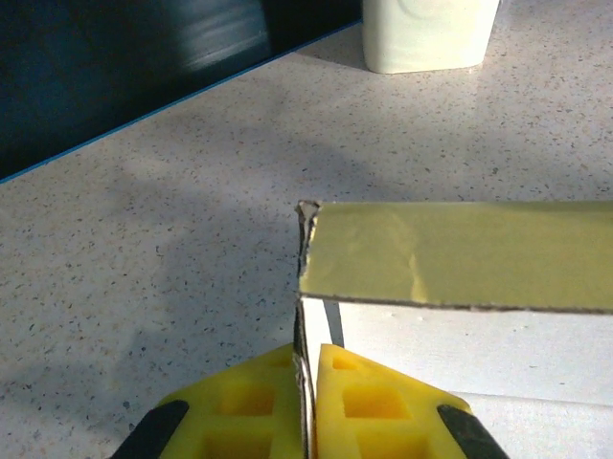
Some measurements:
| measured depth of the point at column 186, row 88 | 0.424m. |
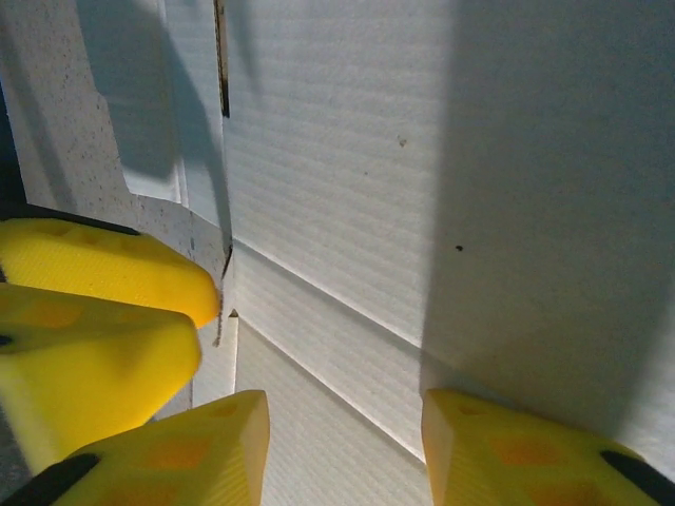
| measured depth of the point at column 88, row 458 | 0.063m. |
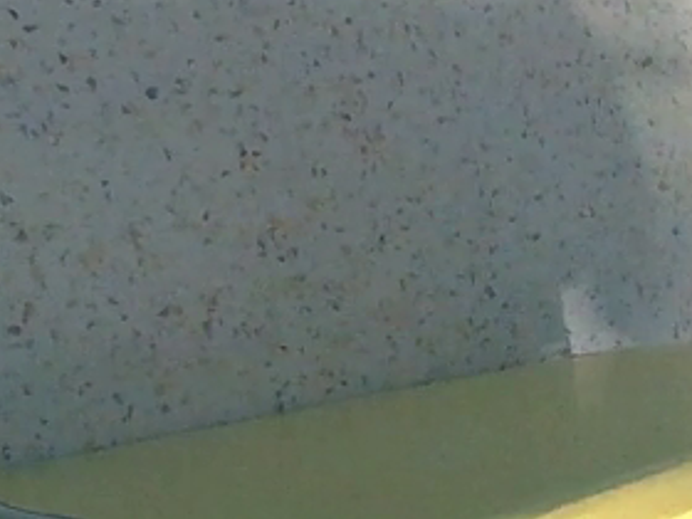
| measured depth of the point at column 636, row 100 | 0.355m. |
